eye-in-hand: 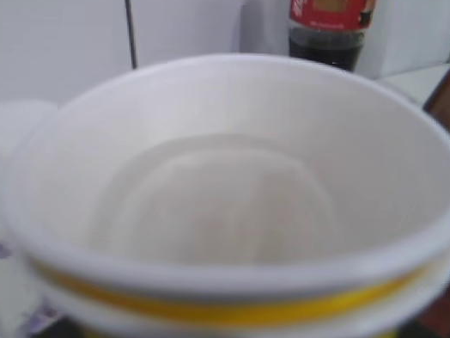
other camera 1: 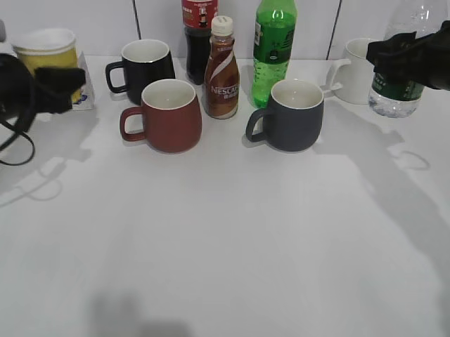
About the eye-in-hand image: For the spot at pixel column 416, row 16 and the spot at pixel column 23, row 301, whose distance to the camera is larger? the spot at pixel column 416, row 16
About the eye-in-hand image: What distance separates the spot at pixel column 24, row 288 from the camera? 183 millimeters
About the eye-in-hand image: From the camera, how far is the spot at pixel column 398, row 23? 463 millimeters
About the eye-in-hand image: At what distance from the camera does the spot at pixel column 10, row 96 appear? 339 millimeters
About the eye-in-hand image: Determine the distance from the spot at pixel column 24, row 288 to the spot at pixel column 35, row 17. 218 millimeters
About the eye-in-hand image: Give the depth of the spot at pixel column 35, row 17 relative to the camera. 314 millimeters
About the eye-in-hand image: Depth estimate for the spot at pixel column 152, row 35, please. 358 millimeters
